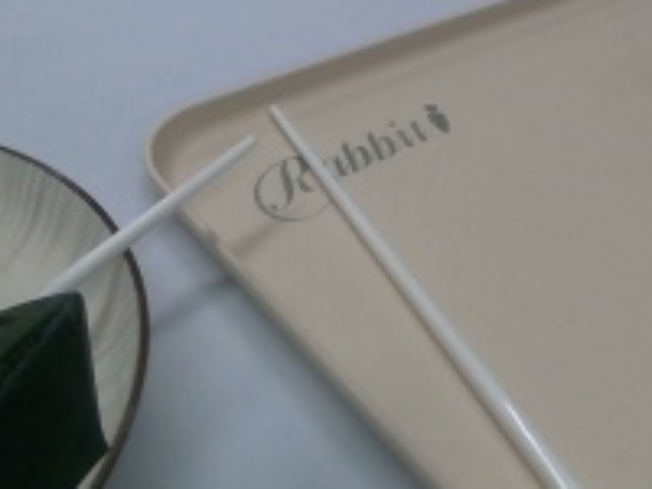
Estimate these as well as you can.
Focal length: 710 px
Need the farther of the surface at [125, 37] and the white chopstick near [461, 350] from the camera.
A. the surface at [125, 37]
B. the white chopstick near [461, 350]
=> A
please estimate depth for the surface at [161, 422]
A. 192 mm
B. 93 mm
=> A
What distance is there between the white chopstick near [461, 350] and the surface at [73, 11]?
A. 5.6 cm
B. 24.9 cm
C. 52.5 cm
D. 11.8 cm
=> B
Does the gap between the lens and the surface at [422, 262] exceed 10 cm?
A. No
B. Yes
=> B
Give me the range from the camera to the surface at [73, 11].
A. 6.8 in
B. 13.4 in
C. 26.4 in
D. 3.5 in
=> B
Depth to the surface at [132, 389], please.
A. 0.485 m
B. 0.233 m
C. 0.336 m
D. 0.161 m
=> D
